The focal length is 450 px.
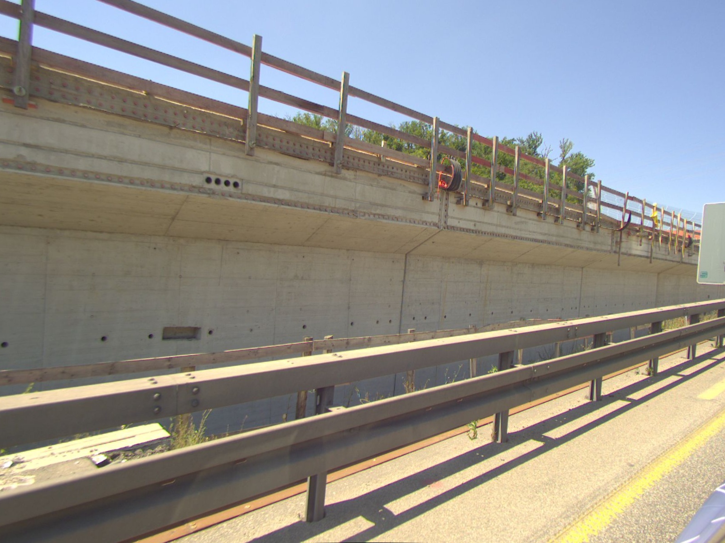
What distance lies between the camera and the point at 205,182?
6.41m

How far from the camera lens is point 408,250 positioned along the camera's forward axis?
34.5 ft

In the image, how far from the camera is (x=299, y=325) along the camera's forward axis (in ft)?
28.7

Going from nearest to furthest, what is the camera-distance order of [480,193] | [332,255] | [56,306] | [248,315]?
[56,306]
[248,315]
[332,255]
[480,193]

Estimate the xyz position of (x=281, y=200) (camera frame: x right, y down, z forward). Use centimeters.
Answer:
(-130, -109, 722)

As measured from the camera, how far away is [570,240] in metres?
13.9

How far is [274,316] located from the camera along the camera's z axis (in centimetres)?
838

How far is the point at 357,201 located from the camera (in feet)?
26.9

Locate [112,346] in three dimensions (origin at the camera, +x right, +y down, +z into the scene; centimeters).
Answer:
(-364, 106, 664)

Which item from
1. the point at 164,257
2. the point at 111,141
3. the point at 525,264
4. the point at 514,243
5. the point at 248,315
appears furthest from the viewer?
the point at 525,264

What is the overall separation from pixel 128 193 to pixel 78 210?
2.31 feet

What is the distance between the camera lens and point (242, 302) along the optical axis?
7944 mm

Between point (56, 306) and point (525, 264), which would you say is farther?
point (525, 264)

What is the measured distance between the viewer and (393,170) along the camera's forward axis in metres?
8.78

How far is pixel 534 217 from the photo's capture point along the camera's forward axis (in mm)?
12425

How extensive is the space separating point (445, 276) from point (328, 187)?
487 centimetres

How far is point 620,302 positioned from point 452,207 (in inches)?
547

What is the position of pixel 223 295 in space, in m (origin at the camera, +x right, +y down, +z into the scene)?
(-2.37, 0.40, 7.72)

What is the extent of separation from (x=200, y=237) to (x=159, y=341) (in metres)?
1.70

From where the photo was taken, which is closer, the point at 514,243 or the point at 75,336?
the point at 75,336

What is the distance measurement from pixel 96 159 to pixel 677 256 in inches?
988

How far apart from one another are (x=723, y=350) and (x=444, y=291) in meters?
5.75

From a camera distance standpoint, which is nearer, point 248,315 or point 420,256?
point 248,315
